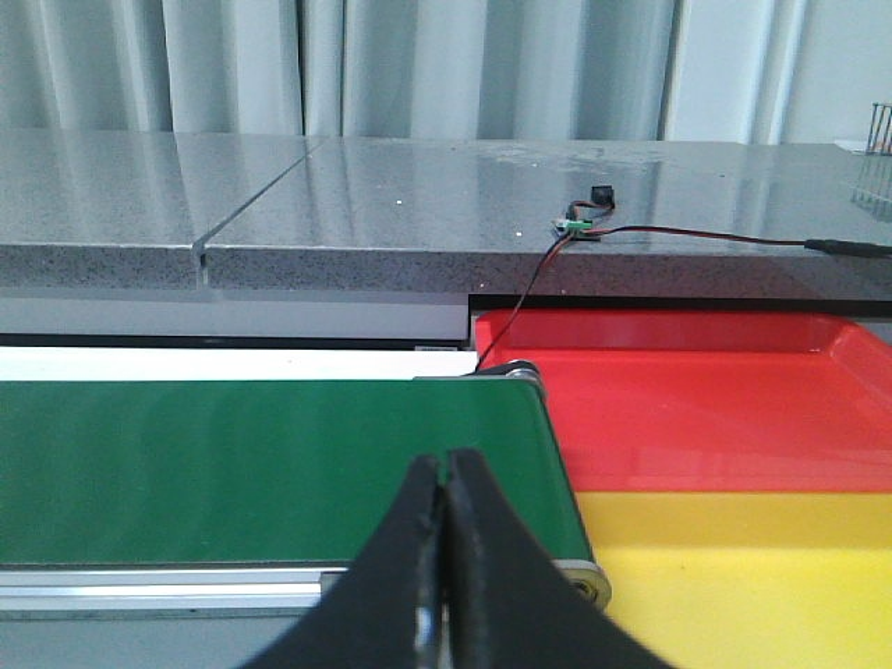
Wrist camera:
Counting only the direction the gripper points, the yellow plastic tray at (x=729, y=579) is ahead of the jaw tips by 190 millimeters.
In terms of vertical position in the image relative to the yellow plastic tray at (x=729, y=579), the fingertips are further up.
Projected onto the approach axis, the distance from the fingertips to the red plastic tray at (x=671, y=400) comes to 371 millimeters.
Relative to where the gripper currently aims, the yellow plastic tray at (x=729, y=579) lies 144 millimeters right and 180 millimeters down.
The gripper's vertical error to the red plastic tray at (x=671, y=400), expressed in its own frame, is 171 millimeters down.
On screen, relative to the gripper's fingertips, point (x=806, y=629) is lower.
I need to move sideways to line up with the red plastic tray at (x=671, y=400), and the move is 168 millimeters right.
